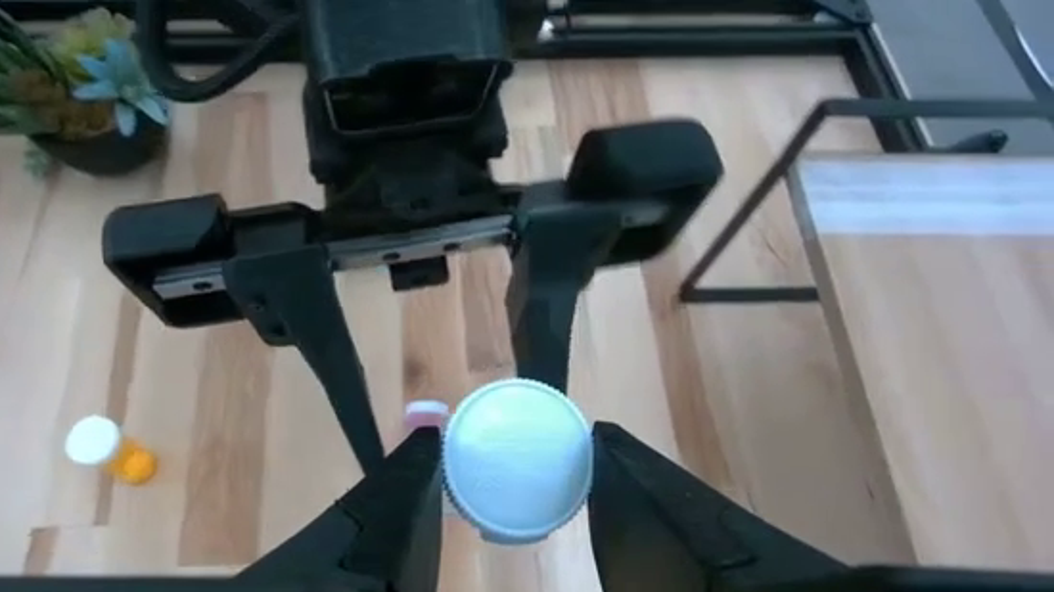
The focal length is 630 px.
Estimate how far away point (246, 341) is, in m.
0.418
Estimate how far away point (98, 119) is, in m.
0.409
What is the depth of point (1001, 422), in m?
0.255
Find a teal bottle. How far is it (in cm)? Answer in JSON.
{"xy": [518, 462], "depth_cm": 10.2}
